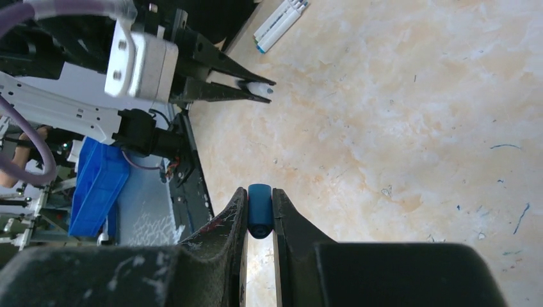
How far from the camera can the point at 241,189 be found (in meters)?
0.139

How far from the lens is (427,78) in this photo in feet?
0.884

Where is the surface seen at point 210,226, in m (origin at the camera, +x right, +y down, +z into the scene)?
(-0.020, 0.024, 0.092)

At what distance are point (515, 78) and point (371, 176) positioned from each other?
0.141m

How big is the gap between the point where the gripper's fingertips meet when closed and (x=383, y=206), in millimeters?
170

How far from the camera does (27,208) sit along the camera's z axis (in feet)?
9.044

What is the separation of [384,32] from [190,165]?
0.433m

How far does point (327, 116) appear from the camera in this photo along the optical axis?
13.86 inches

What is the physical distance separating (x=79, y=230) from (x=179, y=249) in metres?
1.149

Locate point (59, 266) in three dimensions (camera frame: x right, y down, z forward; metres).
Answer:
(-0.025, 0.013, 0.032)

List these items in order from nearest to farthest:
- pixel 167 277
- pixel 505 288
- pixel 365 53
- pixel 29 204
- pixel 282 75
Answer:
pixel 167 277 < pixel 505 288 < pixel 365 53 < pixel 282 75 < pixel 29 204

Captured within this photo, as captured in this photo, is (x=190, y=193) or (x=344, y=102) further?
(x=190, y=193)

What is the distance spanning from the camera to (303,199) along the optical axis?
13.69 inches

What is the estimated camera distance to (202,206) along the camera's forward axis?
51.7 centimetres

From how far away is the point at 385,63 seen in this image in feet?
1.011

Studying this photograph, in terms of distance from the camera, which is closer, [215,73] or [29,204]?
[215,73]

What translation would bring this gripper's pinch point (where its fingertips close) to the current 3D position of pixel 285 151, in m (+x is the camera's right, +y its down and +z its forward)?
(0.023, -0.026, 0.244)

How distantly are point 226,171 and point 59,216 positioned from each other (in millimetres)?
3959

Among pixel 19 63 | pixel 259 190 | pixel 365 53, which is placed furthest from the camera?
pixel 365 53

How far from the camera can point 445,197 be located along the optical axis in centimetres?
23.4

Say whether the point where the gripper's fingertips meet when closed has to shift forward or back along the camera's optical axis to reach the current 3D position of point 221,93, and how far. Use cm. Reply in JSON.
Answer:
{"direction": "forward", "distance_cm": 12.7}

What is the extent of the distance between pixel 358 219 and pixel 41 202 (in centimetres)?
345.5

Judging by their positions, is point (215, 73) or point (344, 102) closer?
point (215, 73)

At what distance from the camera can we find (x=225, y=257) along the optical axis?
0.059 m

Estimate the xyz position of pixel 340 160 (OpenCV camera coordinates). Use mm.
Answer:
(80, 6, 322)

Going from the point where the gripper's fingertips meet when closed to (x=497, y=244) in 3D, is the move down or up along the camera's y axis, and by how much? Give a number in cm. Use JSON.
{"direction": "down", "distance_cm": 4.6}

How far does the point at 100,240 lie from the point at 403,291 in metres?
1.044
